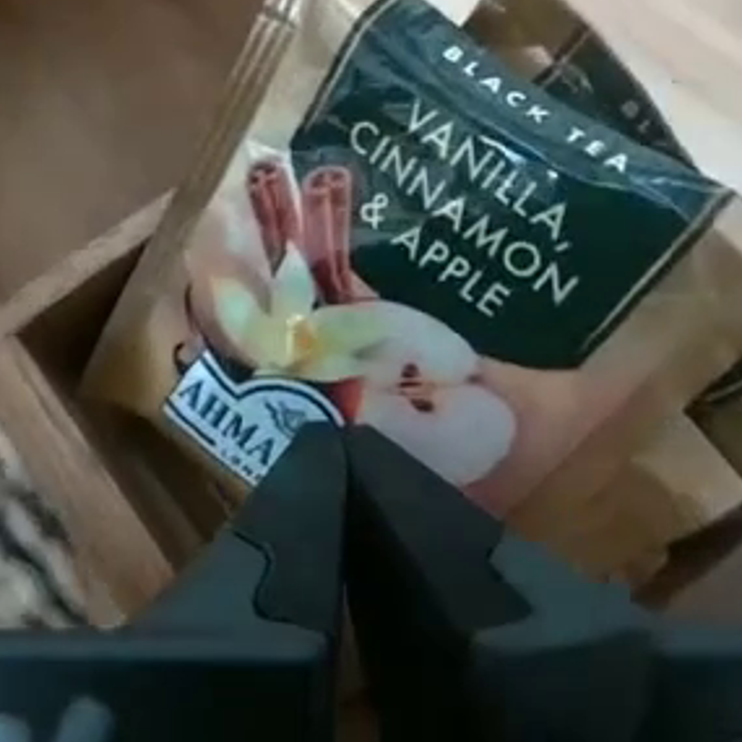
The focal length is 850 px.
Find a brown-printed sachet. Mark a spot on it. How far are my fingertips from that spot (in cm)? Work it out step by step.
Where the fingertips would meet: at (341, 451), depth ~ 10.9 cm
Brown-printed sachet: at (443, 272), depth ~ 9.6 cm
Forward = object depth - fingertip depth = 9.6 - 10.9 = -1.3 cm
Right of the fingertips ~ 1.0 cm
Down from the fingertips ~ -2.2 cm
Distance = sqrt(forward**2 + right**2 + down**2) = sqrt((-1.3)**2 + 1.0**2 + (-2.2)**2) = 2.7 cm
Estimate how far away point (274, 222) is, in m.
0.10
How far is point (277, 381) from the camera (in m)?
0.11
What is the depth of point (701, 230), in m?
0.09
